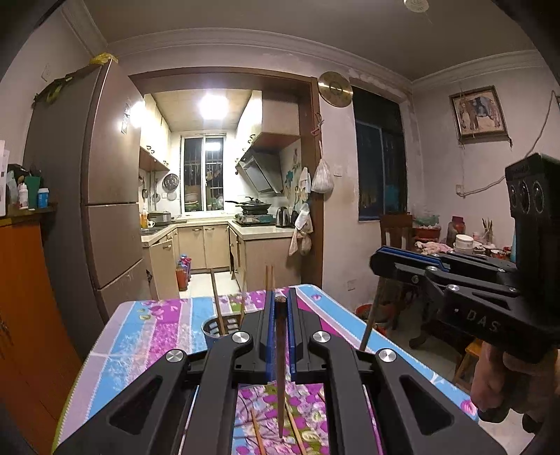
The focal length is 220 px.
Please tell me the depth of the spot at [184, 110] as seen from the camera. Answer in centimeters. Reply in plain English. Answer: 227 cm, roughly.
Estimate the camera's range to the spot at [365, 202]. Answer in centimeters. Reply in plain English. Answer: Depth: 183 cm.
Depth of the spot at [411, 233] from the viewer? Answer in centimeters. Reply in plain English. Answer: Somewhere near 187 cm.
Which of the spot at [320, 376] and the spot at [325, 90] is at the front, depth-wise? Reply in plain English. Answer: The closer one is the spot at [320, 376].
